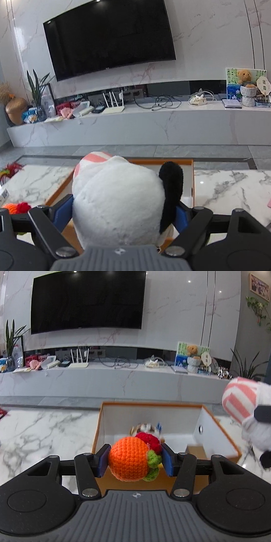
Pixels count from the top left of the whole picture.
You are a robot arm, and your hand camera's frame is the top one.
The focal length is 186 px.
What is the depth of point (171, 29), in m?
1.225
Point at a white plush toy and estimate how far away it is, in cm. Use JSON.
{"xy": [117, 202], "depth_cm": 10.2}
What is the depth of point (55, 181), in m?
0.642
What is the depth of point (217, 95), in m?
1.424
